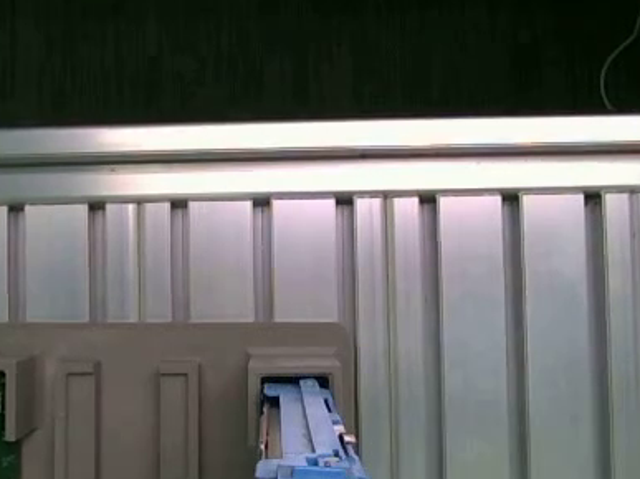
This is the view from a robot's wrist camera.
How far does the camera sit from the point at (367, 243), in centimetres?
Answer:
Approximately 31.7 cm.
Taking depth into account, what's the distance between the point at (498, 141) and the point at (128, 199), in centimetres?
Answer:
Approximately 18.0 cm.
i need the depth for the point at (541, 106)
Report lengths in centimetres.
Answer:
Approximately 114.7 cm.
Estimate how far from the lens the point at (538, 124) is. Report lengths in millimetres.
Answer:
Approximately 323 mm.
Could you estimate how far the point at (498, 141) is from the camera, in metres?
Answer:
Approximately 0.322 m.
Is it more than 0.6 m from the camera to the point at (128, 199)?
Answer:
Nope.
